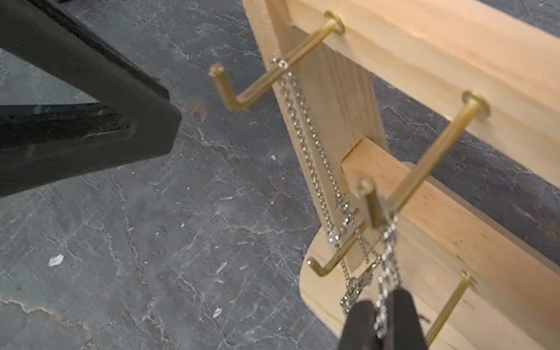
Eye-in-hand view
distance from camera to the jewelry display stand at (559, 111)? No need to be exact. About 8 centimetres from the camera.
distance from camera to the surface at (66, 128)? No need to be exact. About 18 centimetres from the camera.
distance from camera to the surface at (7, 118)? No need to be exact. About 18 centimetres from the camera.
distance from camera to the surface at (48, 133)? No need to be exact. About 18 centimetres from the camera.
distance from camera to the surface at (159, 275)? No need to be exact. About 31 centimetres from the camera.
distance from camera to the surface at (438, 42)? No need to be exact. About 9 centimetres from the camera.
